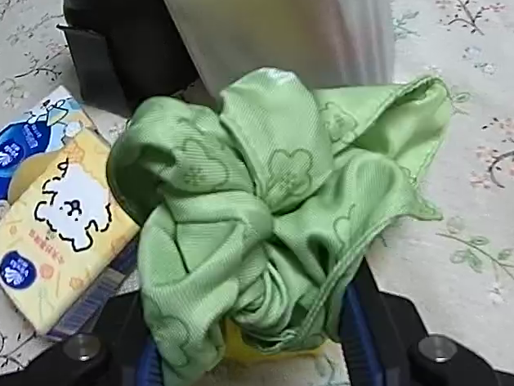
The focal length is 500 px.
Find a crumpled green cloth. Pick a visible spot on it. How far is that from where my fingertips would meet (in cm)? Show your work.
Where the fingertips would meet: at (260, 266), depth ≈ 12.9 cm
Crumpled green cloth: at (262, 205), depth ≈ 9.8 cm
Forward = object depth - fingertip depth = 9.8 - 12.9 = -3.1 cm
Right of the fingertips ≈ 0.0 cm
Down from the fingertips ≈ -2.1 cm
Straight-line distance = √(forward² + right² + down²) = √((-3.1)² + 0.0² + (-2.1)²) = 3.7 cm
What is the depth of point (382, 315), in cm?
8.7
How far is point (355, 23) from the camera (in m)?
0.209
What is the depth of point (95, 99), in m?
0.298
